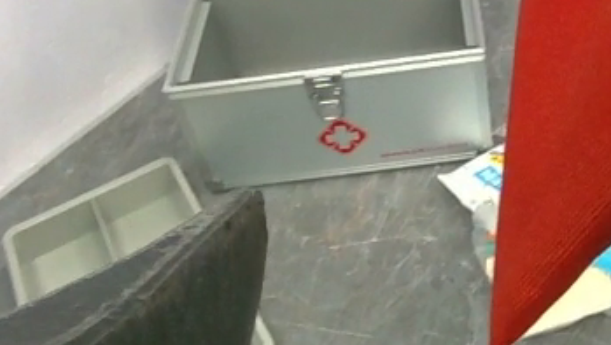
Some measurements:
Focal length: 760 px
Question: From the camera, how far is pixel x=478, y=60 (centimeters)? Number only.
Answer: 56.4

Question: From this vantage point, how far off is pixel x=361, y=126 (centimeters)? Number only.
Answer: 62.4

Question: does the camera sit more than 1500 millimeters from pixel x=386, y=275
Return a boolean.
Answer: False

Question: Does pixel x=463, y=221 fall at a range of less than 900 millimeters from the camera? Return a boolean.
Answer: True

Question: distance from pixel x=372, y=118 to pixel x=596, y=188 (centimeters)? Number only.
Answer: 49.3

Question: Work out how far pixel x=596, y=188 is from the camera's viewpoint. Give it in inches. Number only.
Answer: 4.9

